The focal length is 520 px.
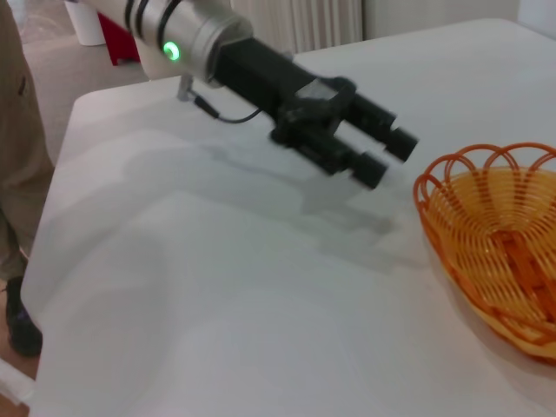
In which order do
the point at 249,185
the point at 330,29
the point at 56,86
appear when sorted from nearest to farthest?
the point at 249,185, the point at 330,29, the point at 56,86

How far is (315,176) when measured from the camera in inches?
17.90

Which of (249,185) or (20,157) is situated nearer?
(249,185)

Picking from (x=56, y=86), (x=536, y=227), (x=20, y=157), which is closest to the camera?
(x=536, y=227)

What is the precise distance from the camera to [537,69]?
1.923 ft

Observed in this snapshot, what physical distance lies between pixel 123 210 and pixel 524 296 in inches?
12.24

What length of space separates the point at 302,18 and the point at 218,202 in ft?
5.08

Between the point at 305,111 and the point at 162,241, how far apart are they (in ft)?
0.54

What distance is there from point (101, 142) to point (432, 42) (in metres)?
0.44

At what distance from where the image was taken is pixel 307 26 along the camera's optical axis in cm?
185.1

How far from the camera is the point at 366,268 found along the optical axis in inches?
13.85

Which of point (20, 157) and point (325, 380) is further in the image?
point (20, 157)

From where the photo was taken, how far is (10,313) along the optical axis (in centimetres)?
126.8

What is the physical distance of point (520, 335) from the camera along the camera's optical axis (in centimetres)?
27.2

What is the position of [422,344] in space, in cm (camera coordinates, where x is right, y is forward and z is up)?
(7.8, 29.6, -7.6)

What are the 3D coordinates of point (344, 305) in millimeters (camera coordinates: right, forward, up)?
(38, 327, -60)

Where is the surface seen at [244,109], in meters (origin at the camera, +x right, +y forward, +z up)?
(-0.044, 0.589, 0.112)

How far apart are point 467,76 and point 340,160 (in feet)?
1.17

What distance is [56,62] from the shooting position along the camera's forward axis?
313.5 centimetres

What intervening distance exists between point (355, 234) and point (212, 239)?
0.354ft

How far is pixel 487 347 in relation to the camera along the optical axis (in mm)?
290

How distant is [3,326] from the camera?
1.38 m
